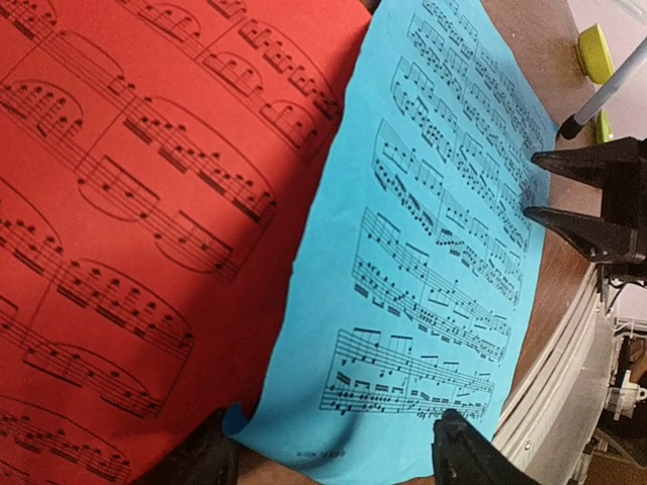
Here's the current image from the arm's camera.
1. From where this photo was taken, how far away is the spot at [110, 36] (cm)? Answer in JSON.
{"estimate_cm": 7}
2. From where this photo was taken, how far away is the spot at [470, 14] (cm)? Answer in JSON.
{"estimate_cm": 18}
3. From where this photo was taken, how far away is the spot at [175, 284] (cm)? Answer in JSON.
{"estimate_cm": 9}
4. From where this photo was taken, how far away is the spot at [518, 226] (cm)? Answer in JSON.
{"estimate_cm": 21}
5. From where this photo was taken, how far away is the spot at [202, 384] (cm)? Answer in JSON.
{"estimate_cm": 9}
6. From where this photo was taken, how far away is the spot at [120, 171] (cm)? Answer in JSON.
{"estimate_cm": 8}
